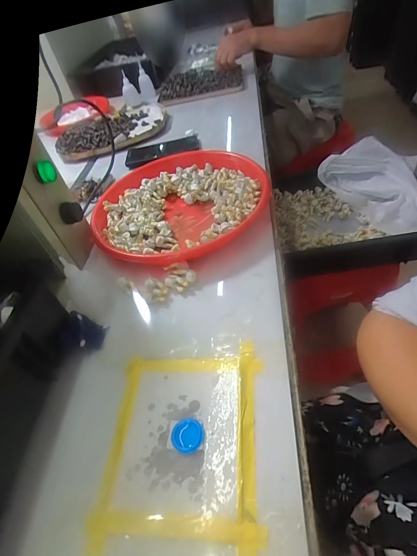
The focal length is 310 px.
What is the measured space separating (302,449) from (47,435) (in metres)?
0.25

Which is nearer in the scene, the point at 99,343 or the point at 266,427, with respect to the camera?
the point at 266,427

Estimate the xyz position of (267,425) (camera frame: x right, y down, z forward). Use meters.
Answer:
(0.053, 0.134, 0.282)

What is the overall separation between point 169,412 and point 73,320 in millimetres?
165

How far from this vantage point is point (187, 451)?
0.27m

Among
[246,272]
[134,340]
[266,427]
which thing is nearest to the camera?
[266,427]

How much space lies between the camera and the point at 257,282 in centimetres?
39.9

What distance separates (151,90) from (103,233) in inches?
29.32

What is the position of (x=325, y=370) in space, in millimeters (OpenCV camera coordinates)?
(378, 297, 997)

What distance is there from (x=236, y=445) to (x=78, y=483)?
145 mm

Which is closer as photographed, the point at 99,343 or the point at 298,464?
the point at 298,464

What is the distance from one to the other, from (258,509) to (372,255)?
0.56m

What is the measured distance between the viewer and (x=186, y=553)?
0.23m

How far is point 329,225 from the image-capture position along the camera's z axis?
31.57 inches

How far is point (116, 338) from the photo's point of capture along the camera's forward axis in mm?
379

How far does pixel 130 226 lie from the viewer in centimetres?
49.2

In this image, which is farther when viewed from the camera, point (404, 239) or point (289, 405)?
point (404, 239)

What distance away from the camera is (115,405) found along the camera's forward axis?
31.9 cm

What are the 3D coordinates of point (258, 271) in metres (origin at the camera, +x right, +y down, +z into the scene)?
(0.066, -0.008, 0.410)

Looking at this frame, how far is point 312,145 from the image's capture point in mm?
1153

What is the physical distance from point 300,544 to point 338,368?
854 mm

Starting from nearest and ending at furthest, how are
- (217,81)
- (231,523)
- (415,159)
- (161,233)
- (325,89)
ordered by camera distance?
(231,523), (161,233), (415,159), (217,81), (325,89)

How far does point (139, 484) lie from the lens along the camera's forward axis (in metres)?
0.27
